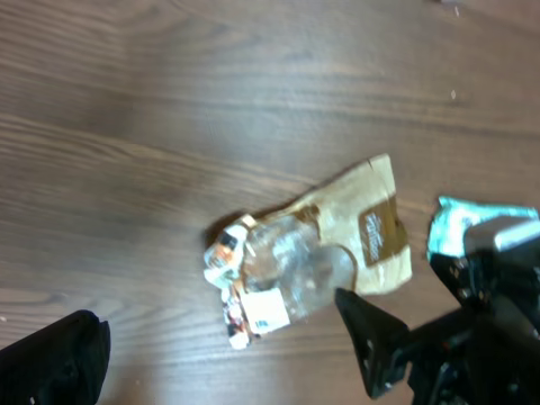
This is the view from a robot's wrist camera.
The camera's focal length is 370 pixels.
Q1. How far into the scene is pixel [489, 340], counting from the camera in centimeters?
A1. 8.3 centimetres

Q2. What's the depth of pixel [383, 263] in this frame in centimeters?
A2. 40.1 centimetres

Q3. What distance separates pixel [532, 41] from the camera in centimeters?
A3. 39.5 centimetres

Q4. What's the as-the-crow-flies distance from pixel [486, 59] to pixel [489, 340] in centimeters?
A4. 40.4 centimetres

